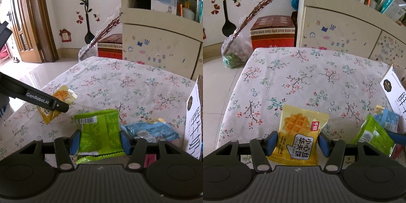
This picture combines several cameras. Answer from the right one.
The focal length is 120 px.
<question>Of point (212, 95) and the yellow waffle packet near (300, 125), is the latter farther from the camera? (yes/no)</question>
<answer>No.</answer>
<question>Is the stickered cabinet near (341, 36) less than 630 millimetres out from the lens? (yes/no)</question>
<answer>Yes.</answer>
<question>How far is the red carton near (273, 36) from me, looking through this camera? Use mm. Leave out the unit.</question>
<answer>469</answer>
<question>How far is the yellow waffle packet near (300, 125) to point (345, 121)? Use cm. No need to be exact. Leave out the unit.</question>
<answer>11</answer>
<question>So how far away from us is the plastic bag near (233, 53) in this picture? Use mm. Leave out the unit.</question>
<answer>605</answer>
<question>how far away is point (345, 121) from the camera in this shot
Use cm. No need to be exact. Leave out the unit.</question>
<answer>21</answer>
